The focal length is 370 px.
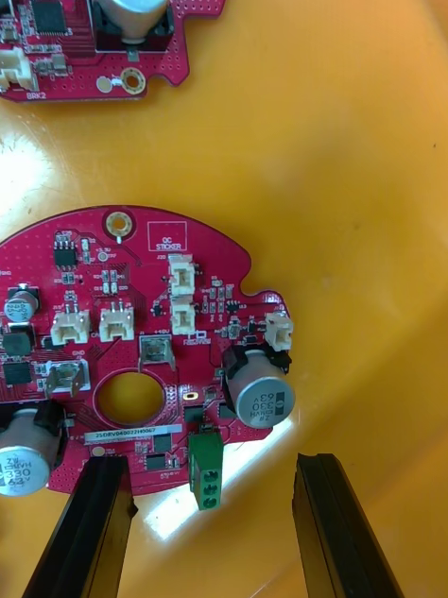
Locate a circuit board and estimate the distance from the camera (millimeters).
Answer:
(140,310), 96 millimeters

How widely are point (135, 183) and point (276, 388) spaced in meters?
0.066

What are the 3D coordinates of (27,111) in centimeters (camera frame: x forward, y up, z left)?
(9.0, 4.7, 4.9)

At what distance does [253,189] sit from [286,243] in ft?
0.062

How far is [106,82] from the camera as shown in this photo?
0.086 metres

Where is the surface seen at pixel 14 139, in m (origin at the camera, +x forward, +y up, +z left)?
(0.091, 0.040, 0.053)

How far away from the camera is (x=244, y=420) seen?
0.095 meters

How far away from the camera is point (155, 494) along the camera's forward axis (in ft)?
0.402

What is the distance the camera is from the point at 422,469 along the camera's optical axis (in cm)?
13.7

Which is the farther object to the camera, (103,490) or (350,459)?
(350,459)

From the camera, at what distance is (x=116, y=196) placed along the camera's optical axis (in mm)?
100

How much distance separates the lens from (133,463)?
4.48 inches

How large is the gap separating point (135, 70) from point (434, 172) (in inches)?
3.73

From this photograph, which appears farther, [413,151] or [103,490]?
[413,151]

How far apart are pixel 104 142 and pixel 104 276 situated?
0.036 metres

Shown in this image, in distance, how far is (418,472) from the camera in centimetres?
13.7

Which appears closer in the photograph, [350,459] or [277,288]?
[277,288]

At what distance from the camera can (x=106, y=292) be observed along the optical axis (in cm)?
9.2
